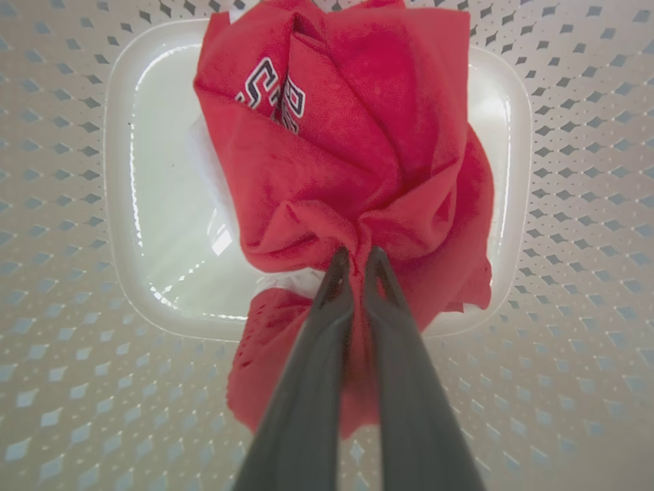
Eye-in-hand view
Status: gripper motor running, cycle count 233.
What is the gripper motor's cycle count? The gripper motor's cycle count is 233.
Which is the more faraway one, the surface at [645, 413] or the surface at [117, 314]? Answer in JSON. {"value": "surface at [117, 314]"}
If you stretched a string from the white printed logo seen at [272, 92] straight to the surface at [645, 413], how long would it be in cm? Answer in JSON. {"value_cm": 22.0}
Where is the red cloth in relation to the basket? The red cloth is inside the basket.
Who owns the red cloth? The photo can't show who owns the red cloth.
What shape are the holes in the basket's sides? Diamond-shaped
